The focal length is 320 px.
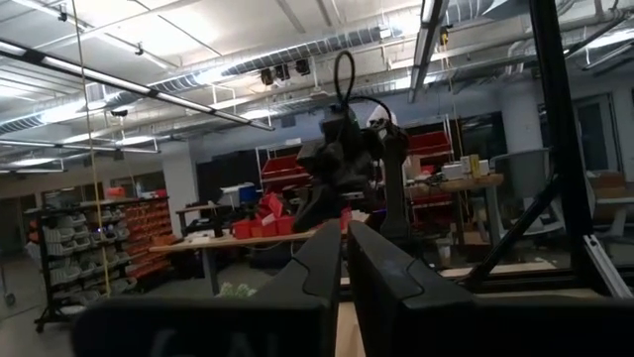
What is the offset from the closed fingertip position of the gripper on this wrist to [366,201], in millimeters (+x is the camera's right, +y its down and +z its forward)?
(58, 10, 362)

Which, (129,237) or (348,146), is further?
(129,237)

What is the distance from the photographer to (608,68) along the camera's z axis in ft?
14.887

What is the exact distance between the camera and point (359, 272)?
0.089m

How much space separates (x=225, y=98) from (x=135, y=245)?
245.1 cm

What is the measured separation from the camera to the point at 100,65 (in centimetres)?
370.6

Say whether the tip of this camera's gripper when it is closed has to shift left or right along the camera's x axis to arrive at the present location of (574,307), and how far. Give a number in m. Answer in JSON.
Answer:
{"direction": "right", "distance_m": 0.019}

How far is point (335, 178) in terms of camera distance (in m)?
0.505

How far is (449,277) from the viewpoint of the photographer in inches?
31.23

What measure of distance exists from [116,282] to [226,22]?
3359mm

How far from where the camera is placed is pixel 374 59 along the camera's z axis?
457.2 centimetres

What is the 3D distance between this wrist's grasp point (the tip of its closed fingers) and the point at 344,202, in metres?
0.388

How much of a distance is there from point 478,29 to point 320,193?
456.8 cm

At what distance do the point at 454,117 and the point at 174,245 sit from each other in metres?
4.305

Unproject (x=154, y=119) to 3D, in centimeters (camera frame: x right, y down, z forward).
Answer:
(-262.3, -98.5, 505.9)

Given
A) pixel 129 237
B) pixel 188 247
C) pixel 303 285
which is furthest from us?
pixel 129 237

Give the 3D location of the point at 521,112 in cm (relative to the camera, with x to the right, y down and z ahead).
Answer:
(305.9, -104.4, 481.0)

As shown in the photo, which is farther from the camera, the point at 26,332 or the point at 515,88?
the point at 515,88

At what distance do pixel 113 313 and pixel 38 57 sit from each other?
4.123 m

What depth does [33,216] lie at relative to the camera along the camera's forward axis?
345.0cm

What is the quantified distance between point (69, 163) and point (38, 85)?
1.533 meters

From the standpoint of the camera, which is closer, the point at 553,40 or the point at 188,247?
the point at 553,40

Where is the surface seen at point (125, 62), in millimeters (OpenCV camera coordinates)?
(-2284, -1396, 3739)

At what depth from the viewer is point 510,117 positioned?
15.884 feet

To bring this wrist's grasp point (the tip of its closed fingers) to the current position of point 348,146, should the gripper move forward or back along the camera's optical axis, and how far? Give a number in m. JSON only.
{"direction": "forward", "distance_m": 0.422}

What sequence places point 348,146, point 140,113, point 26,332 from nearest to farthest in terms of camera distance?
1. point 348,146
2. point 26,332
3. point 140,113

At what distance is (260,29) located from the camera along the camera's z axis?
11.893 feet
